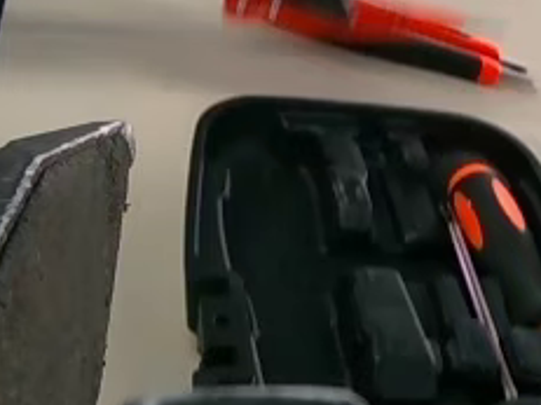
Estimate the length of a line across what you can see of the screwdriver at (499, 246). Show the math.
Actual size ~ 2.2 cm
Endpoints: (475, 259), (527, 232)
Size in pixels = sqrt((527 - 475)**2 + (259 - 232)**2) = 59 px
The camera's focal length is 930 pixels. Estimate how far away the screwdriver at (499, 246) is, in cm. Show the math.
Distance = focal length * actual size / size in pixels = 930 * 2.2 / 59 = 34.7 cm
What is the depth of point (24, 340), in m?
0.067
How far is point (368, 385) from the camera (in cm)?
27.6
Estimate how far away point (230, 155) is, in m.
0.348
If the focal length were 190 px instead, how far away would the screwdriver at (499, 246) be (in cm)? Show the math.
Distance = focal length * actual size / size in pixels = 190 * 2.2 / 59 = 7.1 cm
